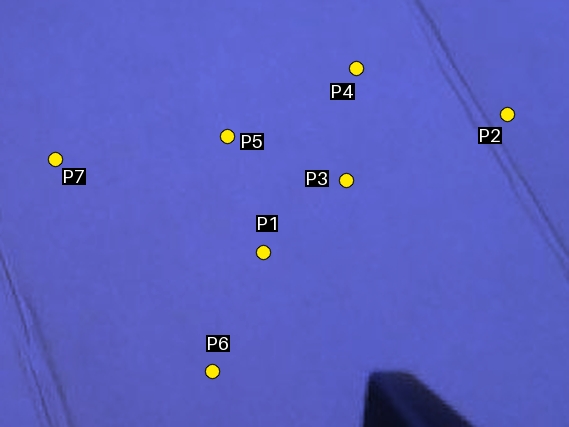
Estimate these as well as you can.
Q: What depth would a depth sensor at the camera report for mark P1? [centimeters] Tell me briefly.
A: 32.0 cm, roughly.
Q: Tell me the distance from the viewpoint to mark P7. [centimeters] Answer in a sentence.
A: I'd estimate 32.5 cm.
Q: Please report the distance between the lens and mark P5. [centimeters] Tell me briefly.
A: 33.5 cm.
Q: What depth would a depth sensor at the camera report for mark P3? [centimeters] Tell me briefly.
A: About 33.3 cm.
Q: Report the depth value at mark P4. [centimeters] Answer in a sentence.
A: It's roughly 35.2 cm from the lens.
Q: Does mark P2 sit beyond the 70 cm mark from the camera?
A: No.
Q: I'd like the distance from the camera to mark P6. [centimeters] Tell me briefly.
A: Somewhere near 30.3 cm.
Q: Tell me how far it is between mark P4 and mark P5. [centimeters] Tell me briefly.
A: Somewhere around 5.6 cm.
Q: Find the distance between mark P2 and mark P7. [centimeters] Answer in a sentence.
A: My estimate is 16.3 cm.
